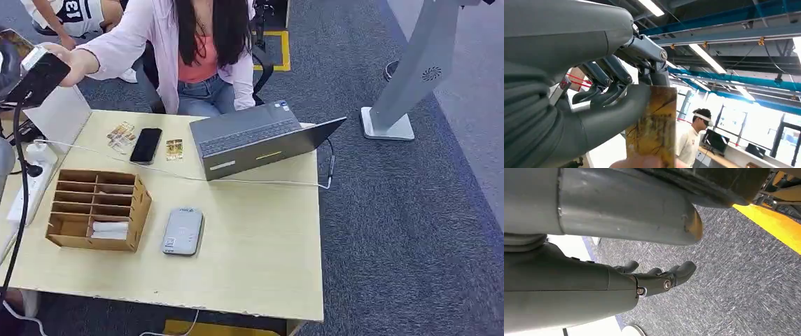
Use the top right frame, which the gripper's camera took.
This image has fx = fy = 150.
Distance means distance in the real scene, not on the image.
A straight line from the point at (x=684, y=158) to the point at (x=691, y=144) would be 0.17 m long.
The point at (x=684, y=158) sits 1.69 m from the camera.
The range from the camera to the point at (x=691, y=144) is 1.70 m.
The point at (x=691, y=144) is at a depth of 1.71 m.
